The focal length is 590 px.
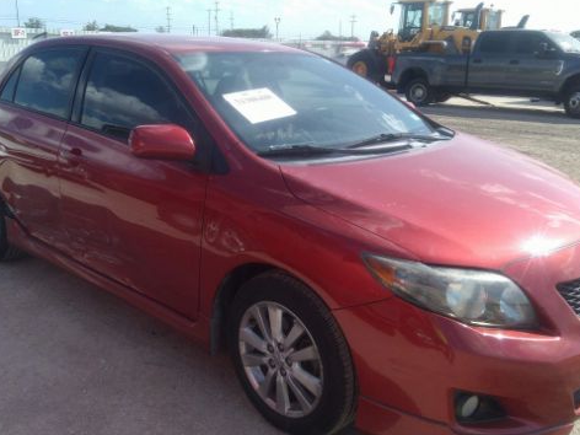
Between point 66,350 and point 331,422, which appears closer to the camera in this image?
point 331,422

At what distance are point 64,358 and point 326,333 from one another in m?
1.66

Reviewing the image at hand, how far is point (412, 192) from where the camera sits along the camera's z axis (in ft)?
7.97

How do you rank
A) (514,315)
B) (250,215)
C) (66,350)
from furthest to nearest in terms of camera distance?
(66,350)
(250,215)
(514,315)

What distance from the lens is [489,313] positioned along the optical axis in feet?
6.61

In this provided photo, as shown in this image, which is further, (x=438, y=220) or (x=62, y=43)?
(x=62, y=43)

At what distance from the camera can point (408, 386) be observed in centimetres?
208

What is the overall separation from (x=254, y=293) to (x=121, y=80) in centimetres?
152

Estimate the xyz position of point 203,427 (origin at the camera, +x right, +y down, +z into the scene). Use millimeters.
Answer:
(-387, 935, 2623)

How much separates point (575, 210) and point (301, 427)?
58.5 inches

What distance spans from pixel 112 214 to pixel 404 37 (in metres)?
19.5

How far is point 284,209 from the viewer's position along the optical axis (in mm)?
2353

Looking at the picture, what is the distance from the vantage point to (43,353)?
3199 mm

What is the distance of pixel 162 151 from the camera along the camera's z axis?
259cm

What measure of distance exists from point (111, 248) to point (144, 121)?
0.72 m

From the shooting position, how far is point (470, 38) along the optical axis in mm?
18290

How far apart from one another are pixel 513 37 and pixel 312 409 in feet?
48.0

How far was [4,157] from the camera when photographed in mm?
3930

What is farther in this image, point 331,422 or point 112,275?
point 112,275

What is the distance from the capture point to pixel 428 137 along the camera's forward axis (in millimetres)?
3359

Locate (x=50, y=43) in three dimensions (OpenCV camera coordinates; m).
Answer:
(-1.59, -1.16, 3.92)

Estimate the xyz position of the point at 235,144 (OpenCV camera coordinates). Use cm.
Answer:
(-25, -33, 264)

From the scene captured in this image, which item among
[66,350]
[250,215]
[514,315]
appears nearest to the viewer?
[514,315]
